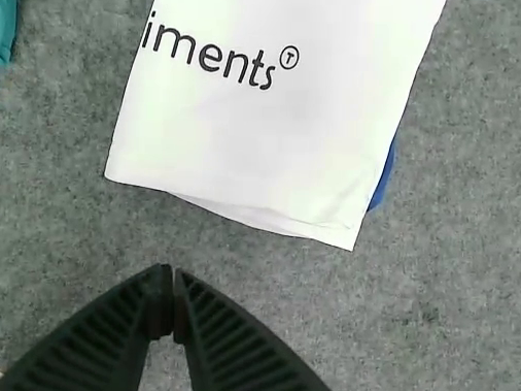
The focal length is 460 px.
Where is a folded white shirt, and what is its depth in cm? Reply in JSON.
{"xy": [276, 111], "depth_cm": 24.2}
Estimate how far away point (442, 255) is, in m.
0.315
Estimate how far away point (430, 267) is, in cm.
31.4
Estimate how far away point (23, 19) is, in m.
0.242
